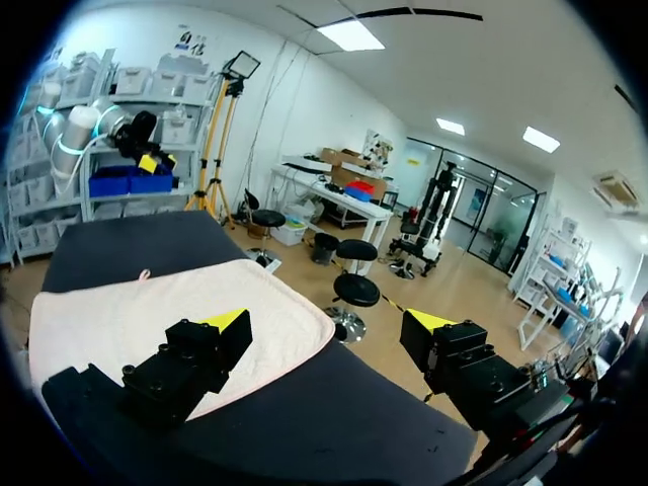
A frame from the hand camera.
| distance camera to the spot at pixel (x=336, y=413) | 0.264 m |
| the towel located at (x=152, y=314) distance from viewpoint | 0.309 m |
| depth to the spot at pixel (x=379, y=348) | 1.336 m |
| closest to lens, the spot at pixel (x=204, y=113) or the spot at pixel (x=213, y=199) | the spot at pixel (x=204, y=113) |
